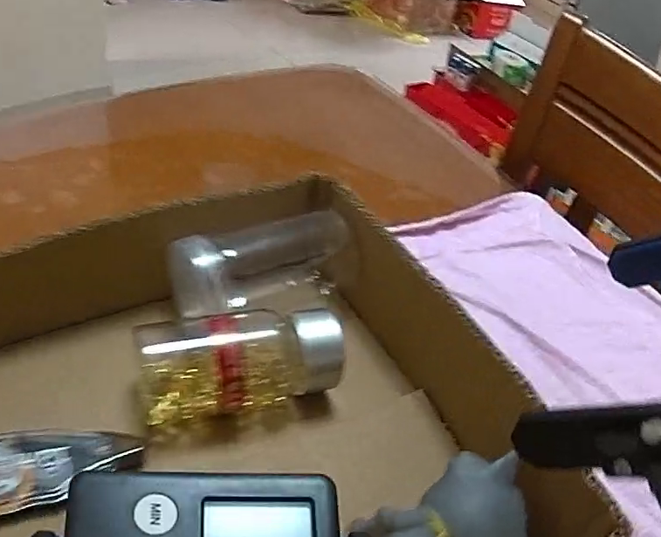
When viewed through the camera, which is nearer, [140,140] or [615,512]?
[615,512]

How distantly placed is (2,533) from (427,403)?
0.21 meters

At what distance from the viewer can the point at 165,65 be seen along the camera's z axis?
95.04 inches

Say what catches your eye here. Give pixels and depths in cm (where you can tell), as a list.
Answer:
- empty clear jar (256, 258)
- black oval tape dispenser (37, 472): 24.5 cm
- cardboard box (457, 320): 29.6 cm
- grey cat figurine (474, 520): 23.7 cm

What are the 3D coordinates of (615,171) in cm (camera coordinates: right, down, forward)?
(27.3, -10.1, 57.9)

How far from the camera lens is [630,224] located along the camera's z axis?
57.8cm

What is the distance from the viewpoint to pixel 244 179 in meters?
0.48

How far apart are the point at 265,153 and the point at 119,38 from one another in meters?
2.40

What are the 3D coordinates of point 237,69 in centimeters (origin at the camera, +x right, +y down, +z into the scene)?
(-33.1, -78.4, 244.8)

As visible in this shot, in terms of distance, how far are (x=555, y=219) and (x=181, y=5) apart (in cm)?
294.3

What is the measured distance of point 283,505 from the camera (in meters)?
0.14

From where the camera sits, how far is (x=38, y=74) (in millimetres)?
1923

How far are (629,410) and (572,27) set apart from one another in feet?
1.75

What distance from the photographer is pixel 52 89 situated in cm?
198.3

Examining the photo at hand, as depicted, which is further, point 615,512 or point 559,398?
point 559,398

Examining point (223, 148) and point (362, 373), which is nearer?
point (362, 373)

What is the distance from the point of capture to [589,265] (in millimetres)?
469

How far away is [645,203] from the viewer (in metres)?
0.56
